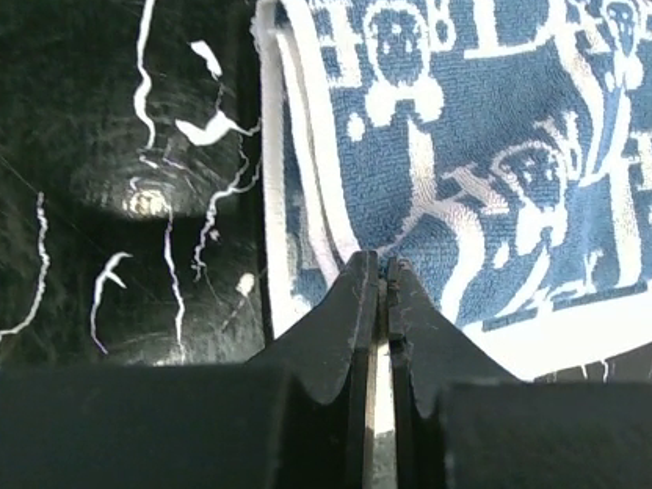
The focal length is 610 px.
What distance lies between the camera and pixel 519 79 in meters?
0.198

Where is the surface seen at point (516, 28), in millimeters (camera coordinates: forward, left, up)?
(199, -65, 74)

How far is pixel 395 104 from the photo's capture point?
175mm

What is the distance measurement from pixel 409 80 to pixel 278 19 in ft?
0.137

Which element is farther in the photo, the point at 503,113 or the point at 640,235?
the point at 640,235

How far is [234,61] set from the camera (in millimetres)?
181

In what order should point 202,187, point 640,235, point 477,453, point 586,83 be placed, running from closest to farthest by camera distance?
1. point 477,453
2. point 202,187
3. point 586,83
4. point 640,235

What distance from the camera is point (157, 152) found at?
0.574ft

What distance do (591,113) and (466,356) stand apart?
152mm

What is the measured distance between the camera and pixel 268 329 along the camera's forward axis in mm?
197

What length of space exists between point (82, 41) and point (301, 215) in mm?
75

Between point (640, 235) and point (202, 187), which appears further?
point (640, 235)

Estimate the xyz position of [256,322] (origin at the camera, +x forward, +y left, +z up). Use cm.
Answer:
(19.5, 2.1, -2.4)

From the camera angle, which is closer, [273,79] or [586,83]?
[273,79]

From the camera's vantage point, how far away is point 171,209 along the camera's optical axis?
0.179m

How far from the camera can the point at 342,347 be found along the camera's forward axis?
90mm

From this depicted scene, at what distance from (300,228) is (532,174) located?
7.4cm

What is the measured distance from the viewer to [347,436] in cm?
4.7

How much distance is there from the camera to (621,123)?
227 mm

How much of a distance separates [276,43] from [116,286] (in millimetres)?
81

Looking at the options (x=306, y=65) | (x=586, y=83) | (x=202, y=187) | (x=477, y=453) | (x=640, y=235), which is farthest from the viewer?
(x=640, y=235)

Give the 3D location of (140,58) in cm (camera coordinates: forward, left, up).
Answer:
(16.9, 5.0, 5.1)

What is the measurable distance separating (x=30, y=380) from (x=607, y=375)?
0.290 metres
